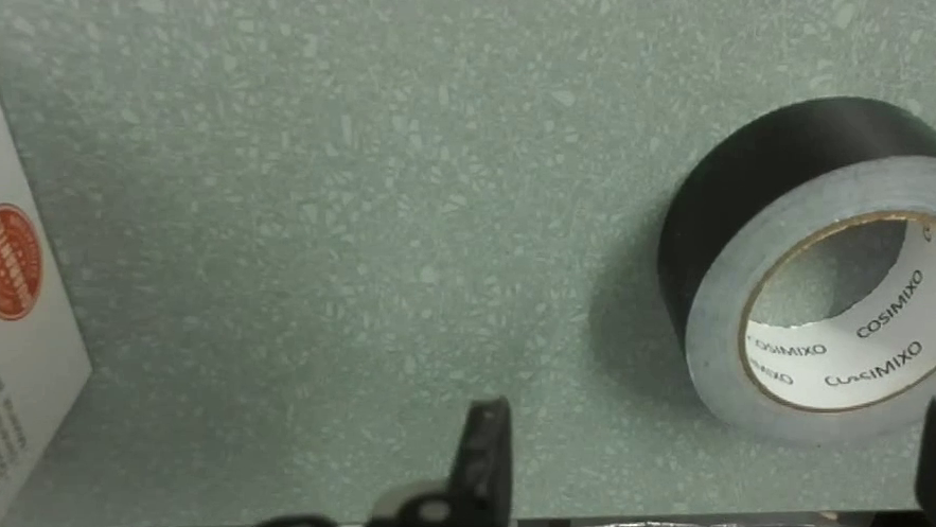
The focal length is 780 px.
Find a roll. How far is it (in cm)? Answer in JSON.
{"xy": [839, 164], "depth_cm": 22.5}
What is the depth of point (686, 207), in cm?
27.3
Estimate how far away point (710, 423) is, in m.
0.355
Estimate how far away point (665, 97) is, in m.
0.260
